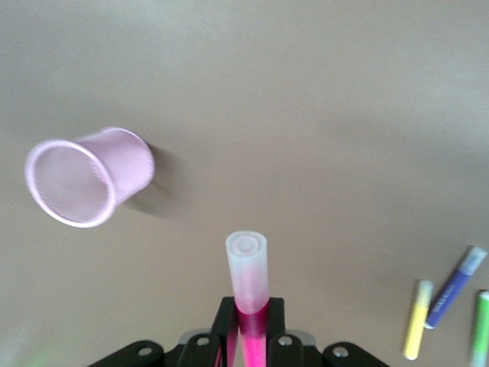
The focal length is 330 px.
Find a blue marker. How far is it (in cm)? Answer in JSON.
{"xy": [477, 254], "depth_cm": 40.1}
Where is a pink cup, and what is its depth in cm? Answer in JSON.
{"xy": [79, 178], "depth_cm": 38.3}
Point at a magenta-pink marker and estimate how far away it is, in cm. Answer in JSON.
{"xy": [247, 245], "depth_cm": 12.9}
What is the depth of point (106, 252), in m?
0.462
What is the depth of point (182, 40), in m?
0.347
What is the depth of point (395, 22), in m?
0.321
